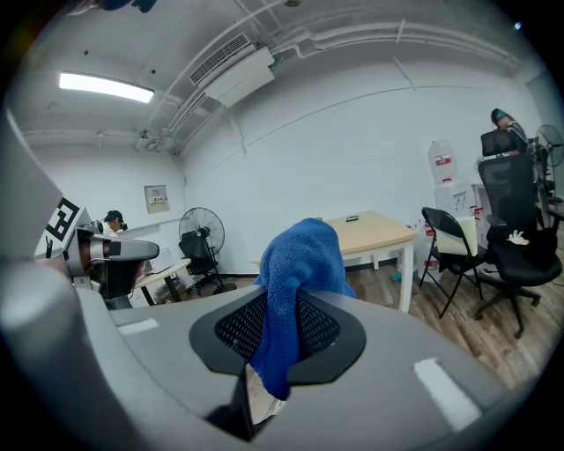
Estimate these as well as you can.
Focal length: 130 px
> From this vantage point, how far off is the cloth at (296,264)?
96 millimetres.
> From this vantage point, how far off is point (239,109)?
1785 millimetres.
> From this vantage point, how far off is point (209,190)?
2304 millimetres.
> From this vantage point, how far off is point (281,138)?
1618 millimetres.
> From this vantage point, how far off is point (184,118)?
1664 millimetres.
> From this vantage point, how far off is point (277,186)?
1764 millimetres.
